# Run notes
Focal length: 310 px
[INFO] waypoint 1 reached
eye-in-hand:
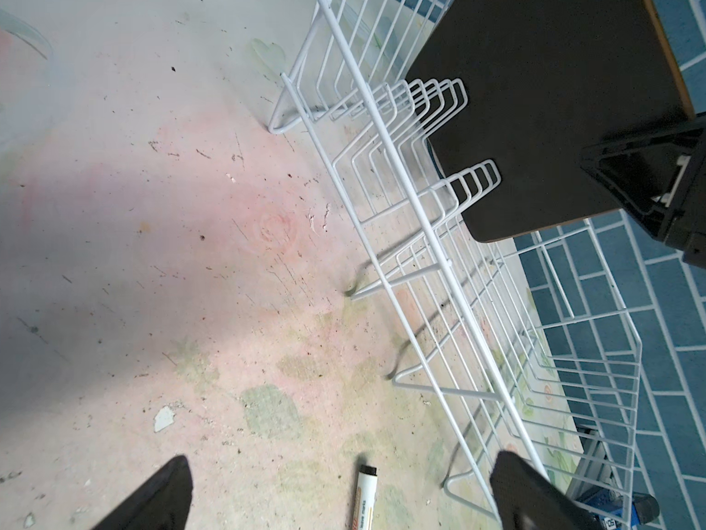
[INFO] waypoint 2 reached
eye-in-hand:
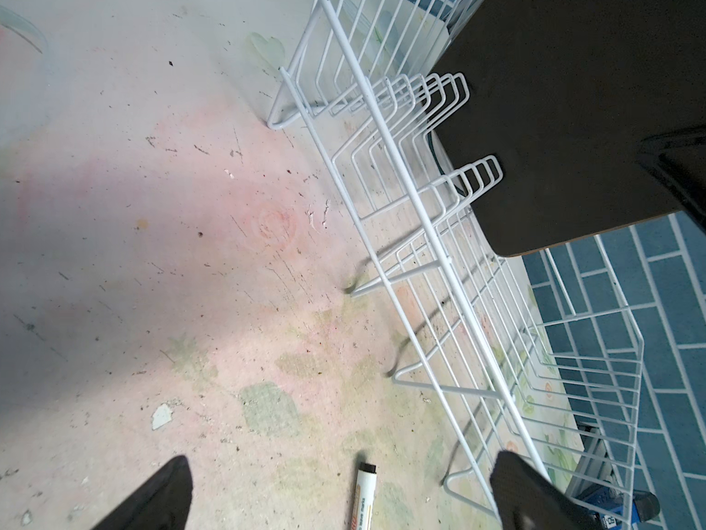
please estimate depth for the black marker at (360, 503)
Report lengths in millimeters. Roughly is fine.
213 millimeters
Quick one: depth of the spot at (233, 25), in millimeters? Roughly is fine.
270 millimeters
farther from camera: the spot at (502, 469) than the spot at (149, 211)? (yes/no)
no
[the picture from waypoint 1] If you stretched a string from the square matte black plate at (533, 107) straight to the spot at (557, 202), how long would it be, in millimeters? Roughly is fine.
77 millimeters
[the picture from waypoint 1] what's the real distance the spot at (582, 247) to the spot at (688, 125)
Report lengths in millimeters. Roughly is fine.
383 millimeters
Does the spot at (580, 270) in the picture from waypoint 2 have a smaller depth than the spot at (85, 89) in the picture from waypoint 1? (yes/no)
no
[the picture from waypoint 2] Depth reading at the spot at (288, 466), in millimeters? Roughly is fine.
198 millimeters
